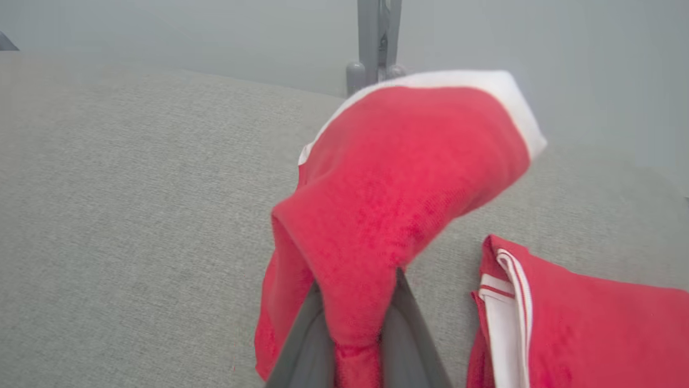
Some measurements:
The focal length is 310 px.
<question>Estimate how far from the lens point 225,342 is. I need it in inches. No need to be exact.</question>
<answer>Estimated at 8 in.</answer>
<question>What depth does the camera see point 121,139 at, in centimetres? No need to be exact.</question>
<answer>32 cm from the camera.</answer>
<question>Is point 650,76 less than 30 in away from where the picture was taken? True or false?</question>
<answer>true</answer>
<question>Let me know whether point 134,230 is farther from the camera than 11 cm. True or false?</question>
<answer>true</answer>
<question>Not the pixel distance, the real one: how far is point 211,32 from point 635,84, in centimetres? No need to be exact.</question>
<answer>Roughly 77 cm in a straight line.</answer>
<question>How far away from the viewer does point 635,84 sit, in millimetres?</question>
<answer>Roughly 471 mm.</answer>
